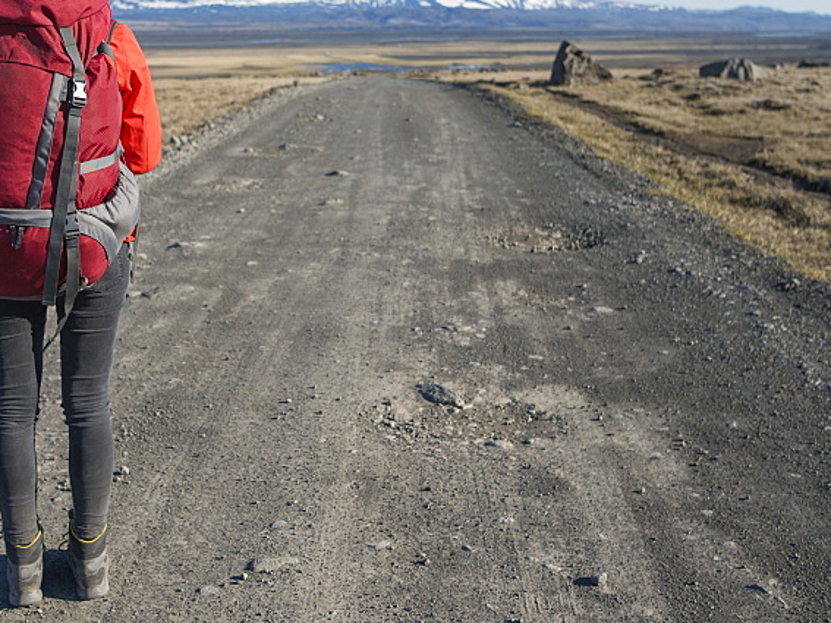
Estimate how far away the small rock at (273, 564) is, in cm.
351.8
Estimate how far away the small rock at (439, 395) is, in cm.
521.1
